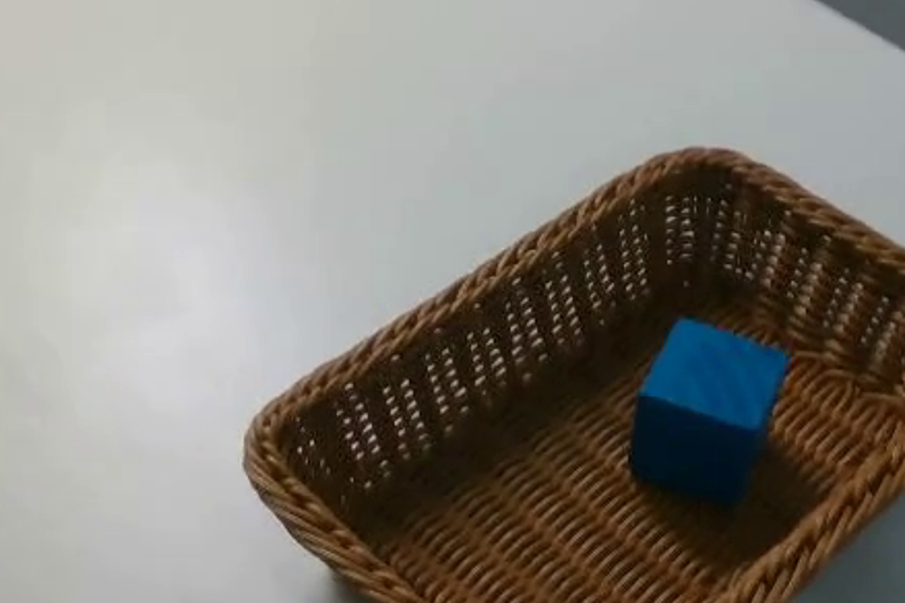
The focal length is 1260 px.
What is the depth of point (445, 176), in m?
0.696
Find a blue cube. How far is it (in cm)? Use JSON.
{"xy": [709, 389], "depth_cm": 51.0}
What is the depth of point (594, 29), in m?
0.791
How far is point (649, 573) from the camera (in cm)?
51.8
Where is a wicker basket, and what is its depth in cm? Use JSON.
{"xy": [449, 461], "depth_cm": 55.3}
